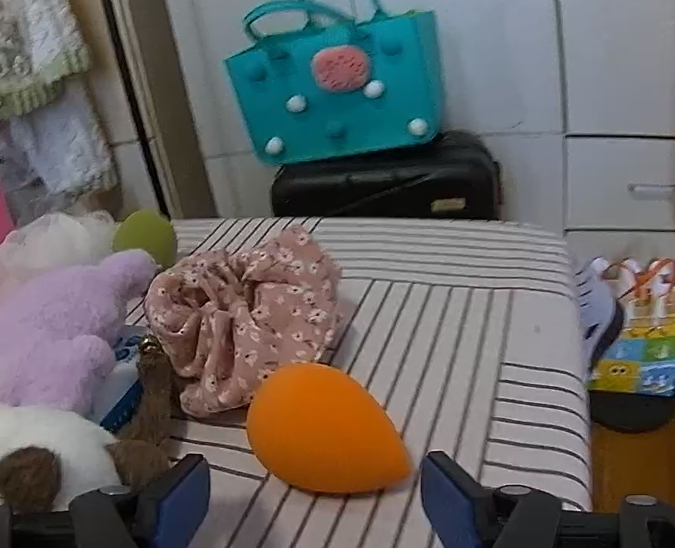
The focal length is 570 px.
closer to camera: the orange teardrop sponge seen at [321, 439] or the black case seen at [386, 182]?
orange teardrop sponge
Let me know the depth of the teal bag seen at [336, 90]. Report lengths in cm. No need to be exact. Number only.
81
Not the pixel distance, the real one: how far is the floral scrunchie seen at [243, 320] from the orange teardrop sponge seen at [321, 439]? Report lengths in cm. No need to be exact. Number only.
7
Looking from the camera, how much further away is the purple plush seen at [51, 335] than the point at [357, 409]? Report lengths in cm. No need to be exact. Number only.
3
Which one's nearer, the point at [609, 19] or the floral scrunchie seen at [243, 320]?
floral scrunchie seen at [243, 320]
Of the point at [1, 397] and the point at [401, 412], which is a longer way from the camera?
point at [401, 412]
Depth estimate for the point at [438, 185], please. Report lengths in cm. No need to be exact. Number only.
83
